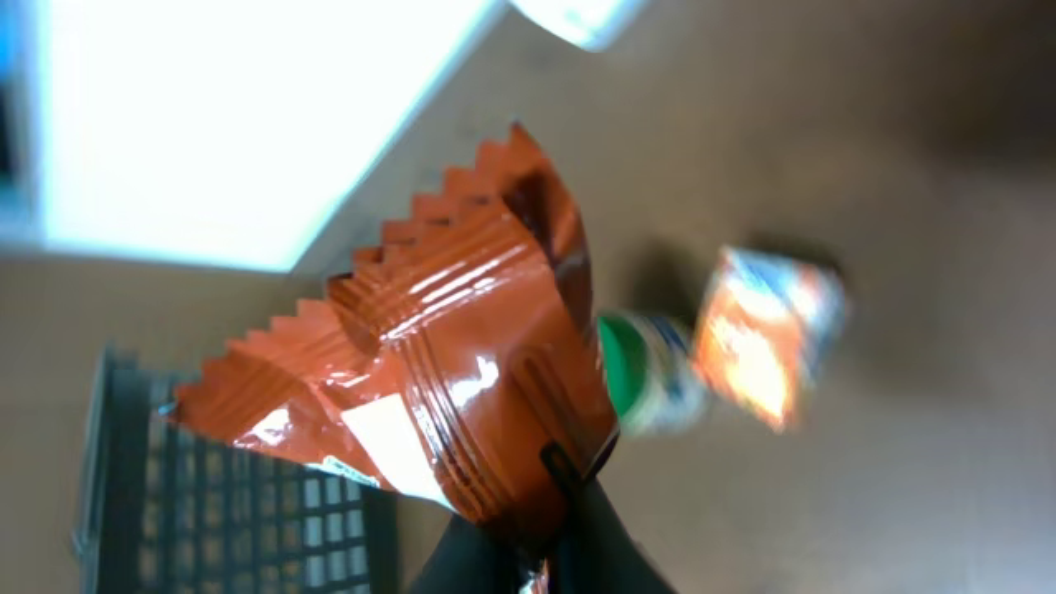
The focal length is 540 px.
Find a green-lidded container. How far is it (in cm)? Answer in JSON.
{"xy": [657, 395], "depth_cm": 28.2}
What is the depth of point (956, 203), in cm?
23.8
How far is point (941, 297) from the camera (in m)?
0.238
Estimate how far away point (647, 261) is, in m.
0.365
